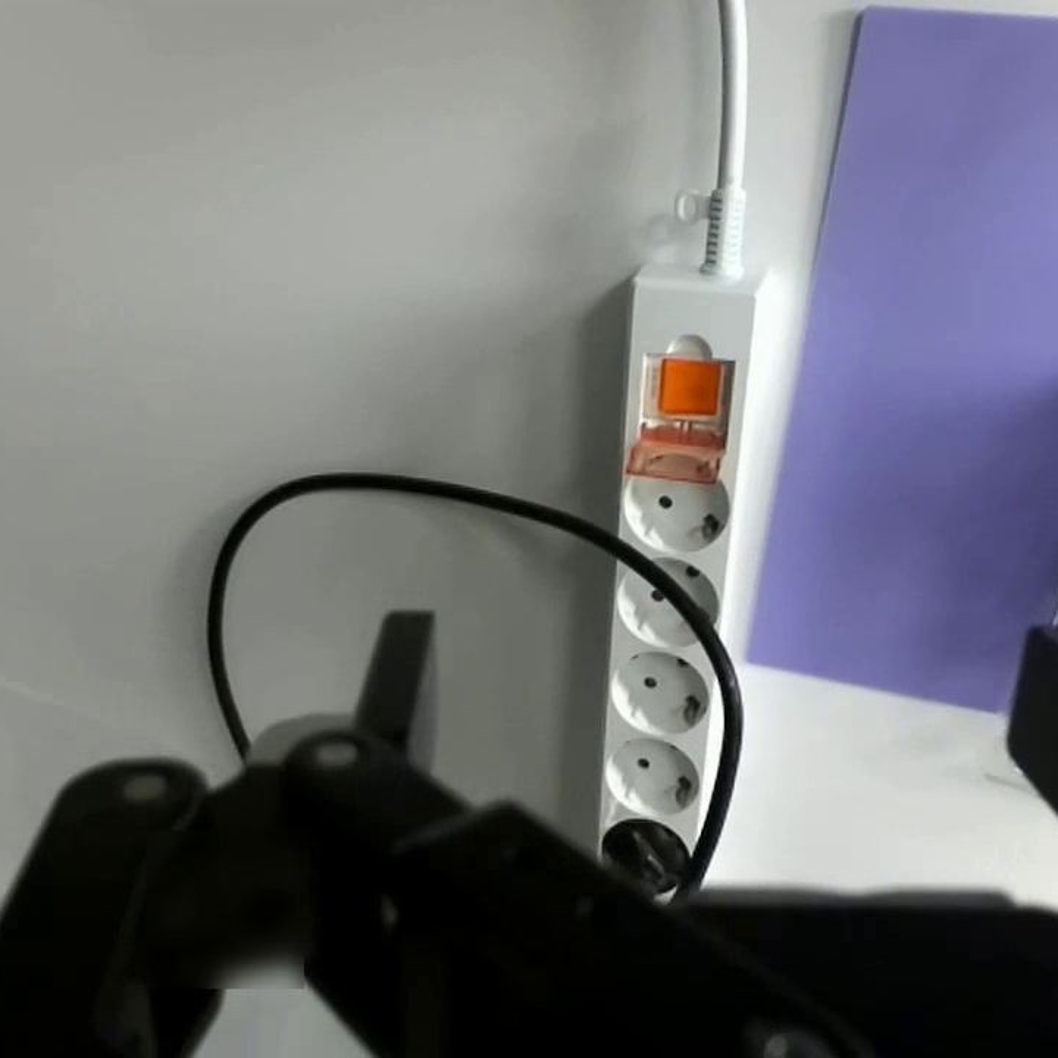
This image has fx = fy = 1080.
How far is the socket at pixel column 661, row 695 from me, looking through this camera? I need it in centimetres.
About 46.1 cm from the camera.
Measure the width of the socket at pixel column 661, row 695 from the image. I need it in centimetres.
Around 4.2 cm across.
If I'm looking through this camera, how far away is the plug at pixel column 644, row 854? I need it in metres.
Around 0.495 m.
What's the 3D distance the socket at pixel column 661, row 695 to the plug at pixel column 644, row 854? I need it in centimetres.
Approximately 8.5 cm.
